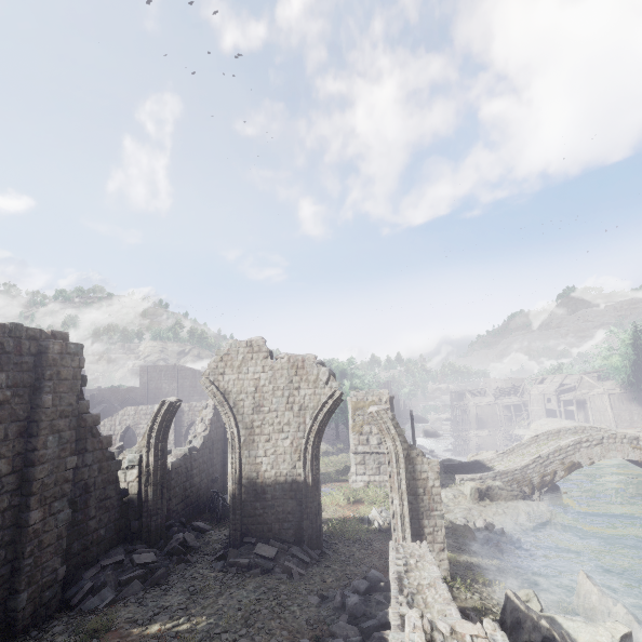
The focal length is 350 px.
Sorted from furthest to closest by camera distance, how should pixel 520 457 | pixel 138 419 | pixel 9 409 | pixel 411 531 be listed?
1. pixel 138 419
2. pixel 520 457
3. pixel 411 531
4. pixel 9 409

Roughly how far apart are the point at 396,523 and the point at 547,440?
20300 millimetres

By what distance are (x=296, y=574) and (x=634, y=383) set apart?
1926 inches

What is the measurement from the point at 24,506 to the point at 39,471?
2.67 feet

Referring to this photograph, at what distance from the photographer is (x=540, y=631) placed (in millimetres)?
8030

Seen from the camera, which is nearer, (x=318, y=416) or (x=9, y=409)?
(x=9, y=409)

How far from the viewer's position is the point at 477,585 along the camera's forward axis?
1149cm

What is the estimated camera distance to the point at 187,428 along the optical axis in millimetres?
35073

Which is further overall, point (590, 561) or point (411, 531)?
point (590, 561)

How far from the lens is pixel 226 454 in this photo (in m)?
22.1

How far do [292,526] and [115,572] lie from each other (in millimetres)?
5463

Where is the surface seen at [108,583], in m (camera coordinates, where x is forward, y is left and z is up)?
(9.72, 6.07, -7.54)

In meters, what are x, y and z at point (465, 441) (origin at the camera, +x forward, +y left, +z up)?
(65.46, -27.64, -23.45)

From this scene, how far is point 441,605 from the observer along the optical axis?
477 cm

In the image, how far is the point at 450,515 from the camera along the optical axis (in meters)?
18.3

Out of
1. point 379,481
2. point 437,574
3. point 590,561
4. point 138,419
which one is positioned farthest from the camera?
point 138,419

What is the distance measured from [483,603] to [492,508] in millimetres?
10427

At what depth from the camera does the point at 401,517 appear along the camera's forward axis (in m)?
11.7

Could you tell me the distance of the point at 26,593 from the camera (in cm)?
822

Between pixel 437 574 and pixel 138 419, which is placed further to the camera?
pixel 138 419

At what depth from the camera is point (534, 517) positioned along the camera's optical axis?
1894 cm

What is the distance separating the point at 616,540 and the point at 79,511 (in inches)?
985

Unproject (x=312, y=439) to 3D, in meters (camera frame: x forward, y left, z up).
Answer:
(12.46, 0.29, -4.37)
